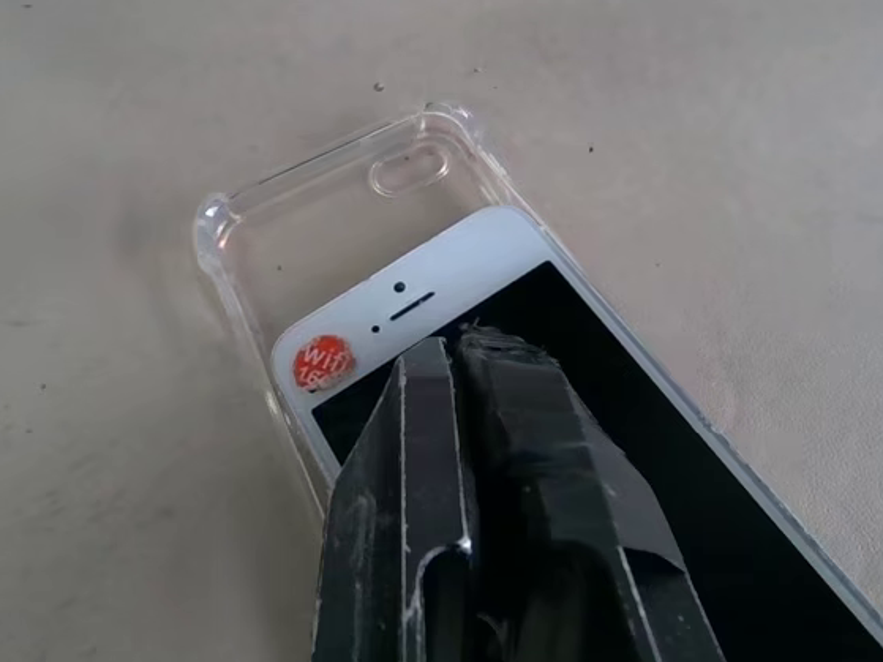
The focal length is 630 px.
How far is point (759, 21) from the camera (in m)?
0.127
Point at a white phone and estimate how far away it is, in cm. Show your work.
Location: (334, 357)
Opposite edges: (295, 415), (542, 230)
Span in the image = sqrt((542 - 295)^2 + (415 - 230)^2) = 309 px
True span: about 5.6 cm
Depth = focal length * true span / span in the image = 630 * 5.6 / 309 = 11.4 cm
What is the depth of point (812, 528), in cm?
9.5
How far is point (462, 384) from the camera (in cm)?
8.5
